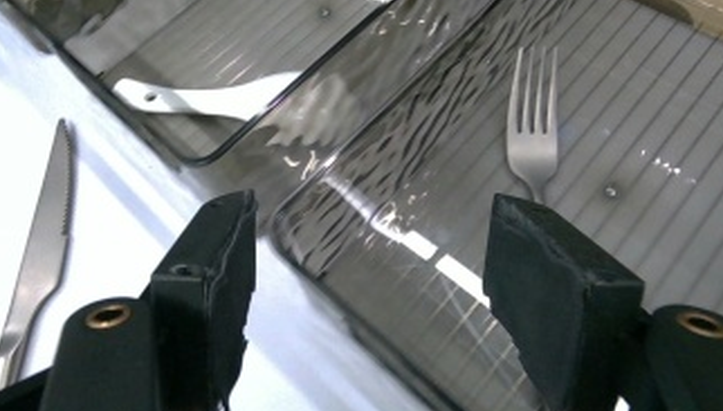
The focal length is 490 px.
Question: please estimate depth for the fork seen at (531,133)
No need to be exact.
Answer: ~10 inches.

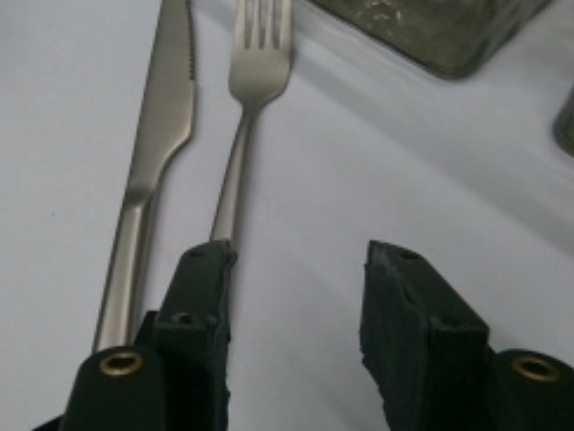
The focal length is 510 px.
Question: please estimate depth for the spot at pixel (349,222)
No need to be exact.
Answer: ~7 inches.

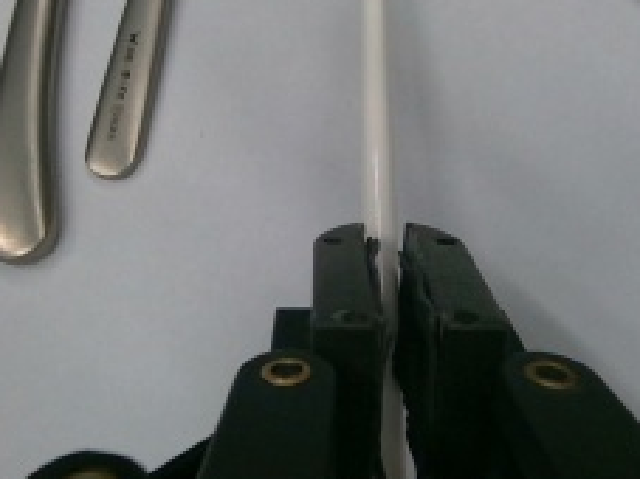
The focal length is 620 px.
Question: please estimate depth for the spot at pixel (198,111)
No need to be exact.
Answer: ~6 inches.

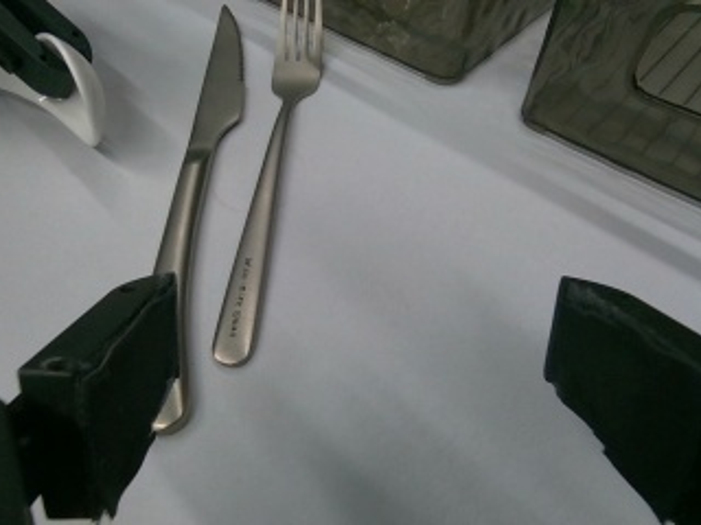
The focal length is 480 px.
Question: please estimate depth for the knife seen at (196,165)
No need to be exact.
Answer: ~8 inches.

